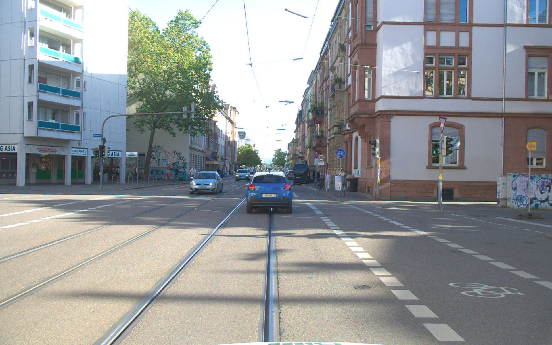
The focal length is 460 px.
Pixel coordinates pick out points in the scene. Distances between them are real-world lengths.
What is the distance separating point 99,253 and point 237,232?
3.83 metres

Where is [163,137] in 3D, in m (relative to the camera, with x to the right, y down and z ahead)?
(-15.66, -4.06, 62.00)

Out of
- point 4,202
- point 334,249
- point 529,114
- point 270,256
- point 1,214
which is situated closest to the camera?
point 270,256

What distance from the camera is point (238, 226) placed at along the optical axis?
13001mm

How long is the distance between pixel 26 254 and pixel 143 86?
56589 millimetres

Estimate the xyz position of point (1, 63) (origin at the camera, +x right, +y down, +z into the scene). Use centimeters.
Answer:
(-2217, -805, 3690)

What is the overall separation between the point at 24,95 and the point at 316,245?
34.5 m

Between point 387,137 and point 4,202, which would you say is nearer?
point 4,202

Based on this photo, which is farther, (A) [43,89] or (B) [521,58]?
(A) [43,89]

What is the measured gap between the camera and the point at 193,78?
57.3 m

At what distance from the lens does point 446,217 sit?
55.3 ft

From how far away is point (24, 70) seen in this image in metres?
36.3

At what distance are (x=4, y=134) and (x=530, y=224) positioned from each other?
37.3 meters

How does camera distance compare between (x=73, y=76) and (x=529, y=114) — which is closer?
(x=529, y=114)

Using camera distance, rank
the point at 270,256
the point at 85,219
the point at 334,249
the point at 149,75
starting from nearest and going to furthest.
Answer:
the point at 270,256
the point at 334,249
the point at 85,219
the point at 149,75

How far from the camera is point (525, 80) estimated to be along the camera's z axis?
2659cm

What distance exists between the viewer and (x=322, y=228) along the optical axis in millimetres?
12343

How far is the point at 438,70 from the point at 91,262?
23861 mm

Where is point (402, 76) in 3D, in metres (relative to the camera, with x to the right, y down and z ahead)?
(7.03, -5.10, 26.65)

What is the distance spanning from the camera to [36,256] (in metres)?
8.21

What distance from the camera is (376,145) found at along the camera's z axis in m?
25.5

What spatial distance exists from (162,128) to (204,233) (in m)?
44.5

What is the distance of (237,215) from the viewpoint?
16132mm
